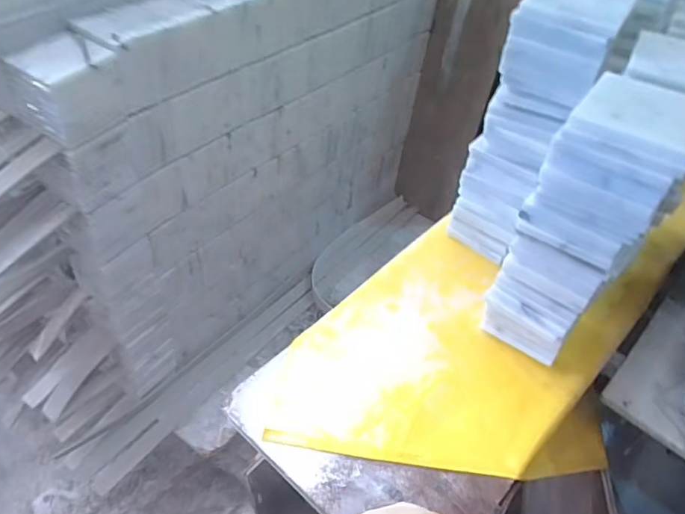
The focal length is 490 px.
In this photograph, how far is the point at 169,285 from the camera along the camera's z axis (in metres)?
1.02

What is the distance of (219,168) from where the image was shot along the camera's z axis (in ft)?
3.24

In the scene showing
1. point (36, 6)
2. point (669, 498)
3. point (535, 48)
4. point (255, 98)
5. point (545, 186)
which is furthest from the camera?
point (669, 498)

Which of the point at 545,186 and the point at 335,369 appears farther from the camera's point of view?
the point at 335,369

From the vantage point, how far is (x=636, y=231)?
1.335ft

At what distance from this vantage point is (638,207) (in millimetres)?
390

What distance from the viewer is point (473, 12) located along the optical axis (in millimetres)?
1196

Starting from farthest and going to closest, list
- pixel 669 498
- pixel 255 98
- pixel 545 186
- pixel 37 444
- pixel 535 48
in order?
pixel 37 444 > pixel 669 498 > pixel 255 98 > pixel 535 48 > pixel 545 186

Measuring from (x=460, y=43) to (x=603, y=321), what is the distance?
0.86 metres

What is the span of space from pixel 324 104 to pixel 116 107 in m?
0.49

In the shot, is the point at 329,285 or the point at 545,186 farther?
the point at 329,285

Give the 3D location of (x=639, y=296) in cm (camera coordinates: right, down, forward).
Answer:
(43.9, 5.8, 67.9)

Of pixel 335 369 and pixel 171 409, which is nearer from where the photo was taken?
pixel 335 369

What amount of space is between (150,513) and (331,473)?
0.92 meters

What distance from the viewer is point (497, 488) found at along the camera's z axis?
484 millimetres

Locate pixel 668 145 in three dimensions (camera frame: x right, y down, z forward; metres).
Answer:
(0.248, -0.084, 0.359)

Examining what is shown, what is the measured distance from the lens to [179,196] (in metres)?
0.95

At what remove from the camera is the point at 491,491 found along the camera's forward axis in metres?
0.48

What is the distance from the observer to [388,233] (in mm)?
1577

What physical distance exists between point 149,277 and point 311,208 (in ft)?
1.58

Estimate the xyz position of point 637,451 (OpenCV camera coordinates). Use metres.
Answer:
(0.755, 0.496, 1.133)

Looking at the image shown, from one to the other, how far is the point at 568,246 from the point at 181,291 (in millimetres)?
825

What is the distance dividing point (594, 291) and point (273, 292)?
3.165 feet
